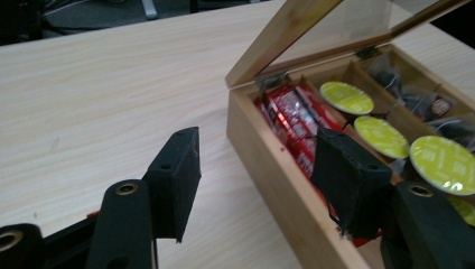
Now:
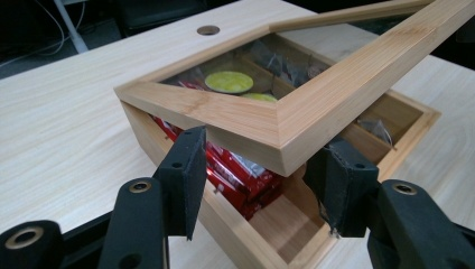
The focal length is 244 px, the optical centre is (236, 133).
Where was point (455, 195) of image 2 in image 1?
out of view
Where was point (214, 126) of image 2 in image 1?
hidden
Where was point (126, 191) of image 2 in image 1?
on the gripper
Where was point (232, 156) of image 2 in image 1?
hidden
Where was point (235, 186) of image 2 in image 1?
hidden
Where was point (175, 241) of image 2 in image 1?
[259, 253]
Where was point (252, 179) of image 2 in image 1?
hidden
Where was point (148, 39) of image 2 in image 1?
[237, 16]
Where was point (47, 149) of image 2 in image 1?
[136, 117]
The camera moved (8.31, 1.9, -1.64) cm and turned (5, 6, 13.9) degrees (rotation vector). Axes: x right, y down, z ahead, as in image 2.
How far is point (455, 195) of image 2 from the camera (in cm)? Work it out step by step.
Match in image 1: out of view, so can't triangulate
Estimated depth ≈ 25.8 cm
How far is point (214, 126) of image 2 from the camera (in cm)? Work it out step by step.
Match in image 1: hidden, so can't triangulate
Estimated depth ≈ 10.0 cm
